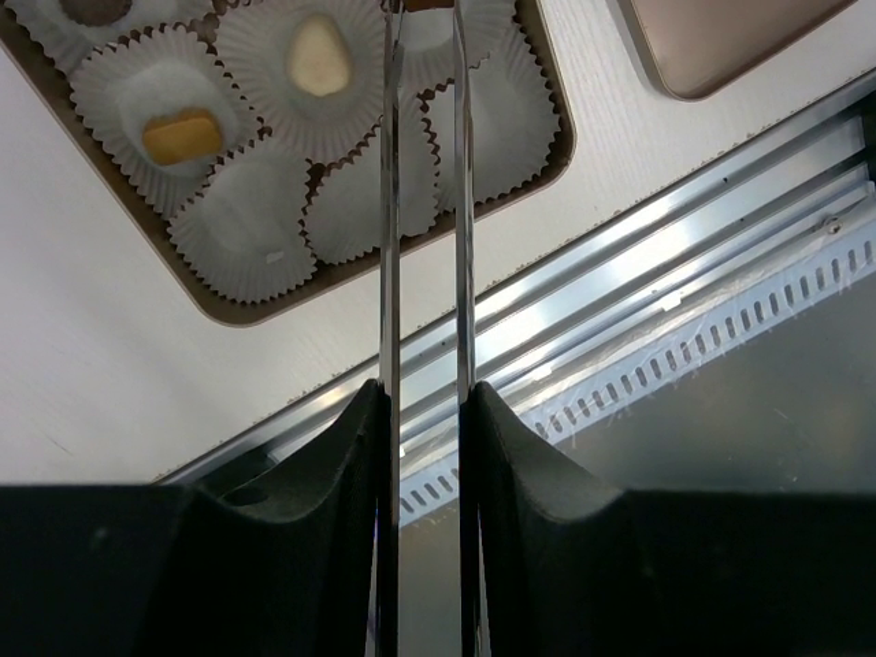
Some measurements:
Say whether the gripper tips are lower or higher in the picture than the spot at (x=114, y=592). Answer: higher
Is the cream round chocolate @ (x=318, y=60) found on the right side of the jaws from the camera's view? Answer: no
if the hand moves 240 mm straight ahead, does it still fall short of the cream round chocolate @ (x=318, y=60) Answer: no
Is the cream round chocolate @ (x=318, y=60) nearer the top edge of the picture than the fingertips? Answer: yes
